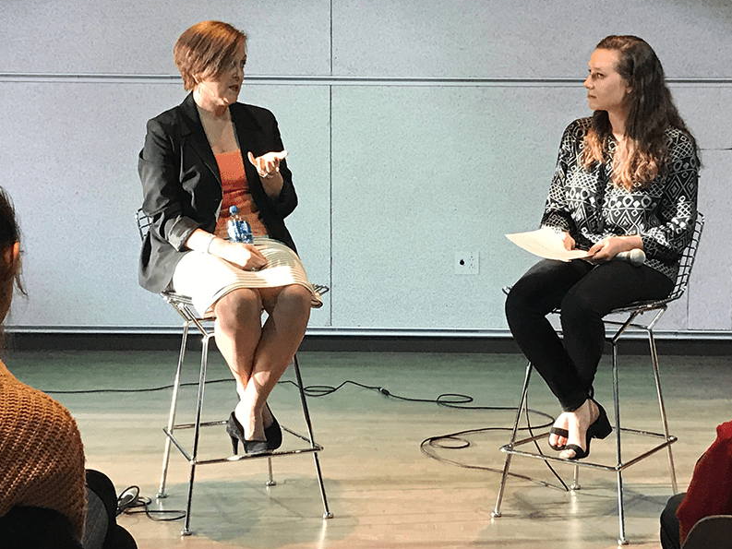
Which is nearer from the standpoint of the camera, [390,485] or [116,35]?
[390,485]

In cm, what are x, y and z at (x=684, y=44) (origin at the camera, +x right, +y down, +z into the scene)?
(162, -117, 563)

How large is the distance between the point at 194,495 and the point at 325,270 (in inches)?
97.5

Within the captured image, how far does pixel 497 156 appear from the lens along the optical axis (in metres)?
5.74

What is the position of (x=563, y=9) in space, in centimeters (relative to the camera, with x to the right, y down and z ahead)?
(101, -136, 567)

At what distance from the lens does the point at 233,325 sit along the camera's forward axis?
3194mm

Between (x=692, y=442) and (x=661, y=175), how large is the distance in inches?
46.8

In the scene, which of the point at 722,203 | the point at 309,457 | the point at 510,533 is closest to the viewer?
the point at 510,533

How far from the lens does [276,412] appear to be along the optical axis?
181 inches

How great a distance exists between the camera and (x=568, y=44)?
5685 millimetres

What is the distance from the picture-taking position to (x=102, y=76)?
18.9 ft

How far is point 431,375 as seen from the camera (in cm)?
539

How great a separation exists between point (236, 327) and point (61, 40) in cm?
312

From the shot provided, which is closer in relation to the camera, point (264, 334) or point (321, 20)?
point (264, 334)

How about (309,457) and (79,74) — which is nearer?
(309,457)

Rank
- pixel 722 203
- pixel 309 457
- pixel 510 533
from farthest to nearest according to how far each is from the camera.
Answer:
pixel 722 203
pixel 309 457
pixel 510 533

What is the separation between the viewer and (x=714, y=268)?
5.72m

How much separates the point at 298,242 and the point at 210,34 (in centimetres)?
253

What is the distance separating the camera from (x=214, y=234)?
3.45 m

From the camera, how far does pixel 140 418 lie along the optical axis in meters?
4.49

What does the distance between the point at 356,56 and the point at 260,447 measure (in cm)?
297

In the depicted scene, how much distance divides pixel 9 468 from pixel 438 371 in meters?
4.28

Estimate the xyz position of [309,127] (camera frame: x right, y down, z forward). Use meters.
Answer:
(-0.29, -0.76, 5.75)
